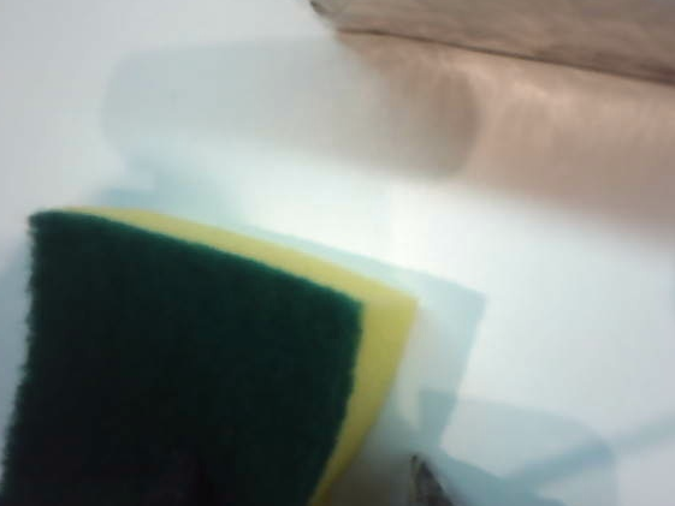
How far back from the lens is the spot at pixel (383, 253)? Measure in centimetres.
10.6 cm
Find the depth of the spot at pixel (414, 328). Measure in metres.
0.103 m
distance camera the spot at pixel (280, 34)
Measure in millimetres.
117 mm
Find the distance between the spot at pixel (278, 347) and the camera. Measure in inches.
3.3 in
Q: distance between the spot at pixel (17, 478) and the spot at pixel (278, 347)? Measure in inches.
2.4 in
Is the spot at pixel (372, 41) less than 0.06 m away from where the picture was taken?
no
